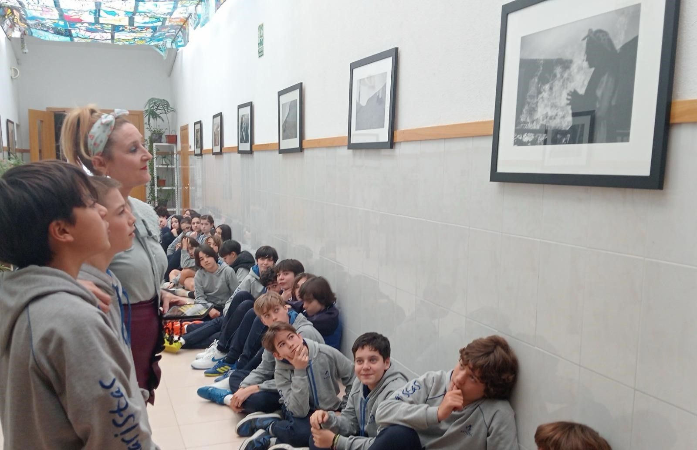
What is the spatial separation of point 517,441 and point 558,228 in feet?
3.04

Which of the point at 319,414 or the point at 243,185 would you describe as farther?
the point at 243,185

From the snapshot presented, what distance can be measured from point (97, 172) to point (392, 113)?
1833 mm

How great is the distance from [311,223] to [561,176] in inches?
117

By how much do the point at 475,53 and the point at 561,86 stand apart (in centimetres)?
62

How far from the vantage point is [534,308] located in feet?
7.27

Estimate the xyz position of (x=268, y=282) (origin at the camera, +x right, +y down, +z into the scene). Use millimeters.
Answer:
(-695, 494, 4754)

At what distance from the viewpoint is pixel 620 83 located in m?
1.81

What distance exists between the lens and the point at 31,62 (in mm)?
12711

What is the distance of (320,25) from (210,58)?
5336 mm

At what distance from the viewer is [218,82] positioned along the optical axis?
340 inches

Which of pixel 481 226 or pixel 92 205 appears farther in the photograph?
pixel 481 226

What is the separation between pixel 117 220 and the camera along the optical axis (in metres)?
1.51

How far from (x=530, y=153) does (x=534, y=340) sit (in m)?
0.75

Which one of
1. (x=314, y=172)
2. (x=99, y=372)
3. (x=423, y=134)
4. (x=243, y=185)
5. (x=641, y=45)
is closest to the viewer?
(x=99, y=372)

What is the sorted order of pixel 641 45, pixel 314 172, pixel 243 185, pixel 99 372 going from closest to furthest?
pixel 99 372 < pixel 641 45 < pixel 314 172 < pixel 243 185

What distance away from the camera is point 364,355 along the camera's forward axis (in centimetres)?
279

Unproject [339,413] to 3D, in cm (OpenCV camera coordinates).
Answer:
(-5, 109, 319)

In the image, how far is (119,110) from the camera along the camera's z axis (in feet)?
6.82

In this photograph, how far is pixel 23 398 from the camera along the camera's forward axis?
42.9 inches

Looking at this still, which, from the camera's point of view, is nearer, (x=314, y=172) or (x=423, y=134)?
(x=423, y=134)

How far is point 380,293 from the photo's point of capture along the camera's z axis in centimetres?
354

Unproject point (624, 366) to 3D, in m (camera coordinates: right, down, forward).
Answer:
(0.92, 0.47, 1.83)
